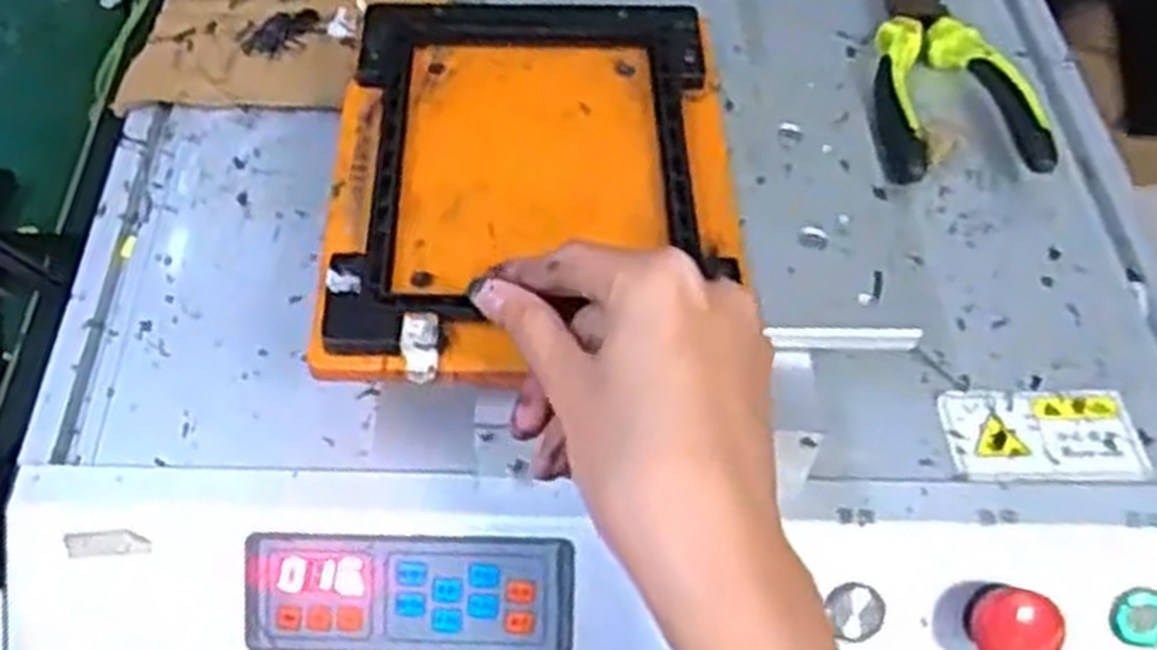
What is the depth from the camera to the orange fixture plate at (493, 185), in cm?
43.0
